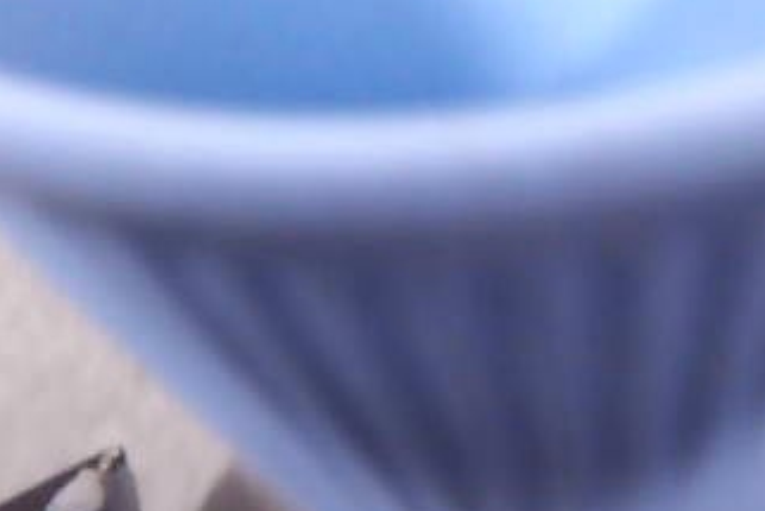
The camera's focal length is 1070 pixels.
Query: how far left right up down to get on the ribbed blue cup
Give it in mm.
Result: Correction is 3 millimeters left and 53 millimeters up.
